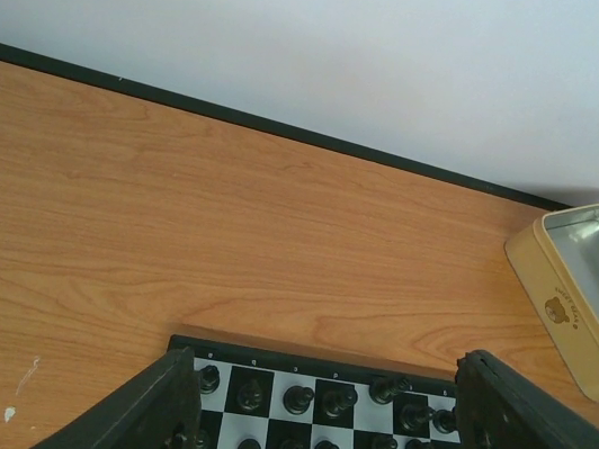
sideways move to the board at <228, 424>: 0.067 meters left
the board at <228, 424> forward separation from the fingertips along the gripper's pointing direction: 0.136 meters
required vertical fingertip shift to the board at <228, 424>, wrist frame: 0.177 meters down
